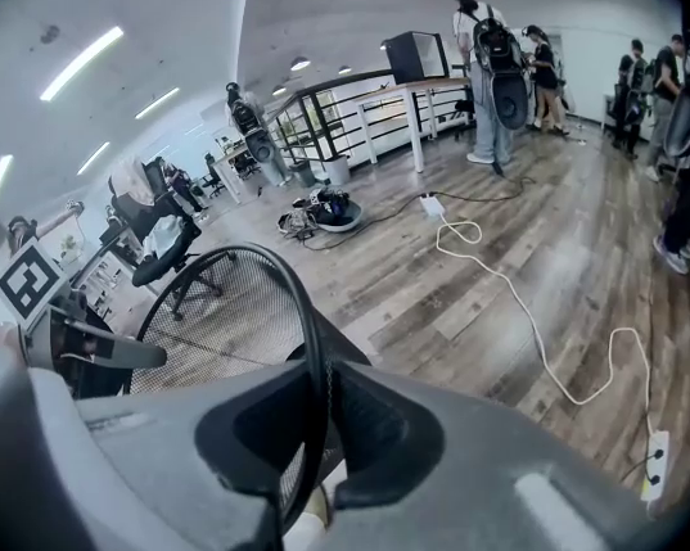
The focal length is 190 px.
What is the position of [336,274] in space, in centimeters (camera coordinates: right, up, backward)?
(-4.7, 0.6, -102.8)

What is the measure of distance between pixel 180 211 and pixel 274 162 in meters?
1.846

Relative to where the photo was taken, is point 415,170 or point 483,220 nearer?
point 483,220

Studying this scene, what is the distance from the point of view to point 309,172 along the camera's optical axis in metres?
2.117

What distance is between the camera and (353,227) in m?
1.276

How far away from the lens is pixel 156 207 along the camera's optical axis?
1018mm

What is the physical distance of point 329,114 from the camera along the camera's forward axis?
1753 mm

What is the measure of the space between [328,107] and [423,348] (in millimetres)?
2359

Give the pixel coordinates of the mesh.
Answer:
(230,308)

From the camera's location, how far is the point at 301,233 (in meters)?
1.376

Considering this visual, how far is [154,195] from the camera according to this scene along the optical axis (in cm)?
97.9

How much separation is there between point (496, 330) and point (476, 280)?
0.771ft

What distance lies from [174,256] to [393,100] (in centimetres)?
291.7

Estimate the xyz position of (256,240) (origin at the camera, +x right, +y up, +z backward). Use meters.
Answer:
(-0.796, 0.311, -1.612)

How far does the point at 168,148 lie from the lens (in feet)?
10.948

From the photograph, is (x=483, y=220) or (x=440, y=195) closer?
(x=483, y=220)

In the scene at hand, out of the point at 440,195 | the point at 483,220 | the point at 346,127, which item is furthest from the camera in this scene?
the point at 346,127

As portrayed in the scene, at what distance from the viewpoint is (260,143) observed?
7.114ft
